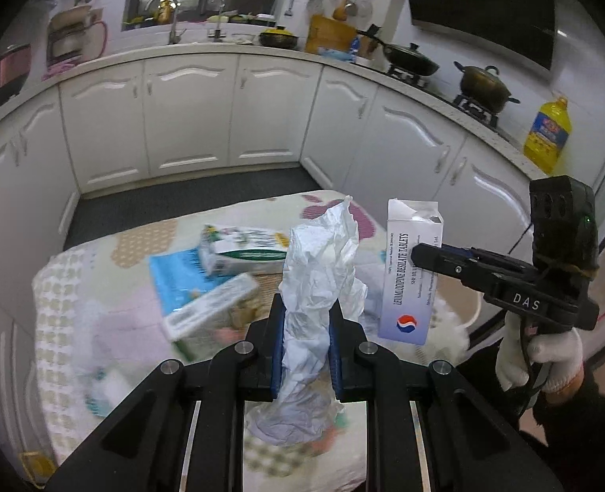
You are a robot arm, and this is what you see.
Measured in 3D, the distance from the long white box at (209, 306) to the crumpled white plastic bag at (322, 286) is 15 centimetres.
Measured from the camera, the closer of the crumpled white plastic bag at (322, 286) and the long white box at (209, 306) is the crumpled white plastic bag.
The extra depth of the spot at pixel (304, 174) over the spot at pixel (424, 375) is 144 centimetres.
Of the pair the spot at pixel (297, 181) and the spot at pixel (340, 127), the one farther out is the spot at pixel (297, 181).
The direct distance between the spot at pixel (340, 127) and the spot at pixel (226, 132) works out to 60 centimetres.
Taking depth into account, the spot at pixel (252, 207) and the spot at pixel (206, 120) are 96 centimetres apart.
